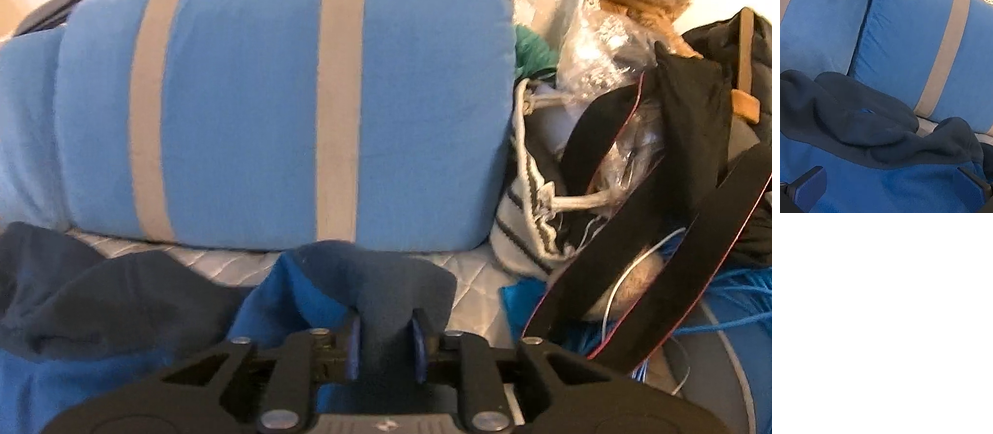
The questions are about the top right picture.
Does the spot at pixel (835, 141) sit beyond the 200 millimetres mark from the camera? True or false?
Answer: true
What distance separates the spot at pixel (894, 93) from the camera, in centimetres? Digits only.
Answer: 52.6
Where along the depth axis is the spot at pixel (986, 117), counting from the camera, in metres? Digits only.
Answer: 0.576
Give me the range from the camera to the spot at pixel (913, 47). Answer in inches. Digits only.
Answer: 19.8
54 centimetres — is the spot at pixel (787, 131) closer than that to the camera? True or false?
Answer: true
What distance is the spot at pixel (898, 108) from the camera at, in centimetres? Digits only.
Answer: 44.0
